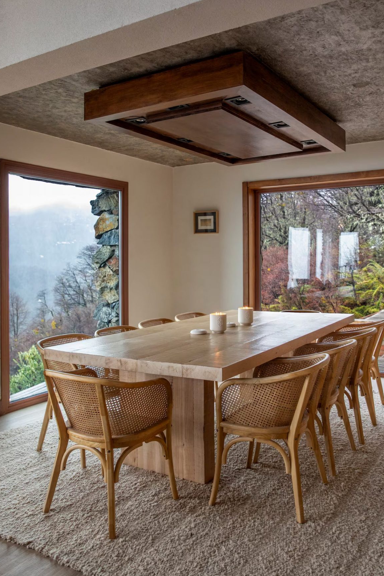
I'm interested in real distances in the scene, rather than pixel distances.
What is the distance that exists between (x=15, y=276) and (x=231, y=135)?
2.27 meters

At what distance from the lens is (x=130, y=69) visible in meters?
3.04

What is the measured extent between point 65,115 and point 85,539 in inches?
122

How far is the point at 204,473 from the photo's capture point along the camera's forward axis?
9.10 feet

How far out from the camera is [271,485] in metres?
2.71

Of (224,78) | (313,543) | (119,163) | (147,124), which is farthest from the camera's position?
(119,163)

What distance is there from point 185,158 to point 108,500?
4187 mm

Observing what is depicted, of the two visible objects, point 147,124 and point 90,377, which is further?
point 147,124

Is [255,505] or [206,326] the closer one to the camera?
[255,505]

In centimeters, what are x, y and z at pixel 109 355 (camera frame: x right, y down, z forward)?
(-42, 34, 257)

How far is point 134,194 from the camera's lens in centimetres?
567

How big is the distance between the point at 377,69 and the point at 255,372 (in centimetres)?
205

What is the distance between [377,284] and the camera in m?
5.28

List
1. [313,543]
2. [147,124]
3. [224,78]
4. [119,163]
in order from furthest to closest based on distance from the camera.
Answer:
[119,163] → [147,124] → [224,78] → [313,543]

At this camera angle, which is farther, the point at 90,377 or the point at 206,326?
the point at 206,326

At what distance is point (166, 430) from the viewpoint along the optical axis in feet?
8.41

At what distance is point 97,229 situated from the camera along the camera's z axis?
17.4ft

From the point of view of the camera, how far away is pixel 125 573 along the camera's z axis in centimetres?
198

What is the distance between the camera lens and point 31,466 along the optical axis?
303cm

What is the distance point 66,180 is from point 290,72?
2.50 m

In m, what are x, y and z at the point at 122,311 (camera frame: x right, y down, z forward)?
(-0.76, 0.25, 5.53)

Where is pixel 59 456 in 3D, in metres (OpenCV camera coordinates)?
(-0.65, 0.82, 2.48)

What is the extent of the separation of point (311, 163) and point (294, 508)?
3.87 meters
